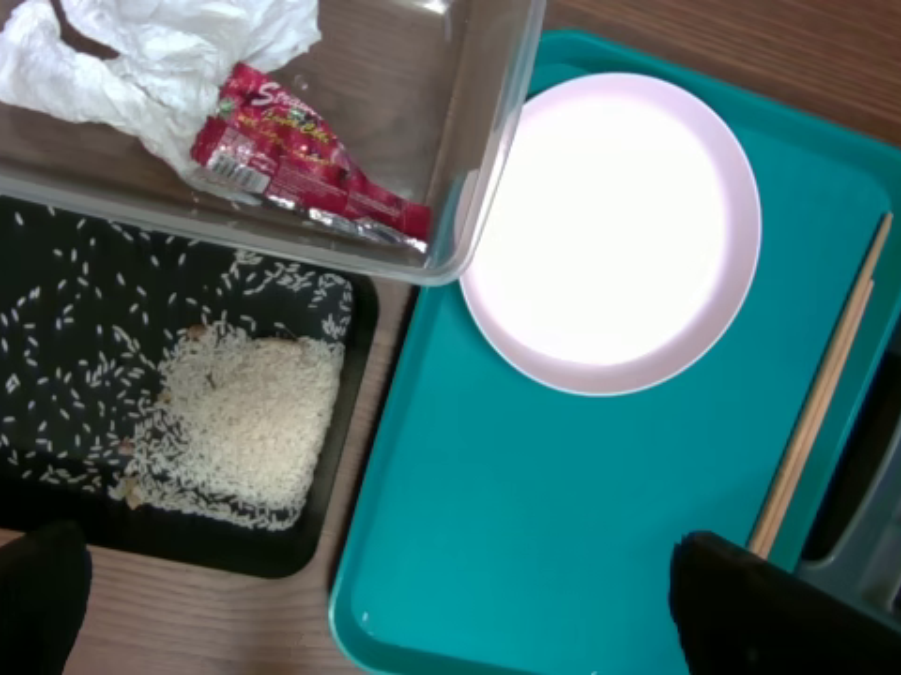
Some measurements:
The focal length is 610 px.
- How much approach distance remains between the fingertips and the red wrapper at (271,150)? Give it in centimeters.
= 26.4
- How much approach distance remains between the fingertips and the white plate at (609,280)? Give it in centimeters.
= 28.4
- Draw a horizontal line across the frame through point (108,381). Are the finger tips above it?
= no
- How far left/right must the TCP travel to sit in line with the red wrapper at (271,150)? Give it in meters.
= left: 0.059
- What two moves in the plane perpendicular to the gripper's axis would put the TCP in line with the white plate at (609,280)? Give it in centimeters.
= right: 14.0 / down: 6.0
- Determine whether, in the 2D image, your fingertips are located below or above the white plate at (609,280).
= below
